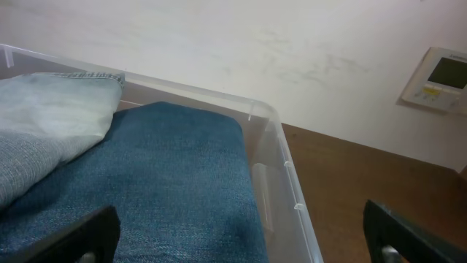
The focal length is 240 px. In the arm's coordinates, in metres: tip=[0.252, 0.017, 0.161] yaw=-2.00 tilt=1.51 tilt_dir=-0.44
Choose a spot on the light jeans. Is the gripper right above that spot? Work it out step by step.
Light jeans: at (50, 125)
Going straight down, the gripper lands: below the picture
Gap right in the picture ≈ -0.158 m
Gap up in the picture ≈ 0.124 m
Picture right, in the arm's axes = (cos(yaw), sin(yaw)) = (cos(-2.00), sin(-2.00)) = (-0.416, -0.909)
Picture up, in the arm's axes = (-sin(yaw), cos(yaw)) = (0.909, -0.416)
Move = gap right · picture right + gap up · picture up = -0.158 · (-0.416, -0.909) + 0.124 · (0.909, -0.416) = (0.178, 0.092) m
Target = tip + move = (0.252, 0.017) + (0.178, 0.092) = (0.430, 0.109) m
Length of the move = √(0.178² + 0.092²) = 0.200 m
Lined up (within 0.02 m)? 0.200 ≥ 0.02, so no
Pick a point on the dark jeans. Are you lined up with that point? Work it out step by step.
Dark jeans: at (161, 175)
Going straight down, the gripper lands: below the picture
Gap right in the picture ≈ -0.045 m
Gap up in the picture ≈ 0.081 m
Picture right, in the arm's axes = (cos(yaw), sin(yaw)) = (cos(-2.00), sin(-2.00)) = (-0.416, -0.909)
Picture up, in the arm's axes = (-sin(yaw), cos(yaw)) = (0.909, -0.416)
Move = gap right · picture right + gap up · picture up = -0.045 · (-0.416, -0.909) + 0.081 · (0.909, -0.416) = (0.092, 0.007) m
Target = tip + move = (0.252, 0.017) + (0.092, 0.007) = (0.344, 0.024) m
Length of the move = √(0.092² + 0.007²) = 0.092 m
Lined up (within 0.02 m)? 0.092 ≥ 0.02, so no
